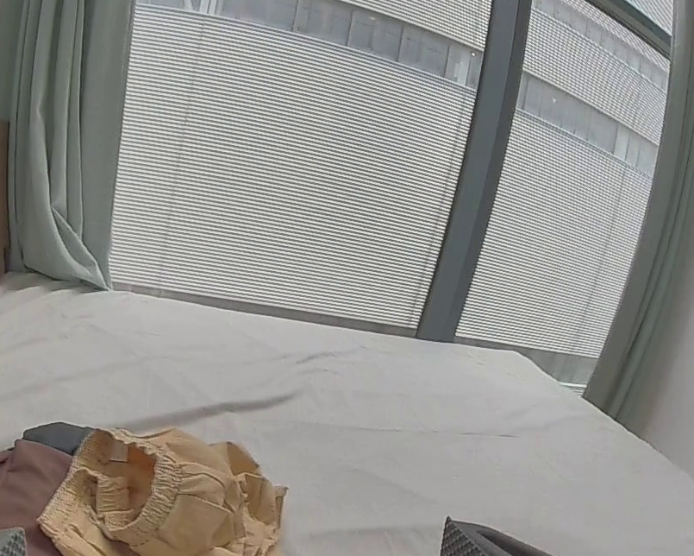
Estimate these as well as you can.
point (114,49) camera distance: 109.0 centimetres
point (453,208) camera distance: 181.1 centimetres
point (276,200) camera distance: 153.0 centimetres
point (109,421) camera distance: 61.9 centimetres
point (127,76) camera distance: 115.1 centimetres
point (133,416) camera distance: 65.7 centimetres
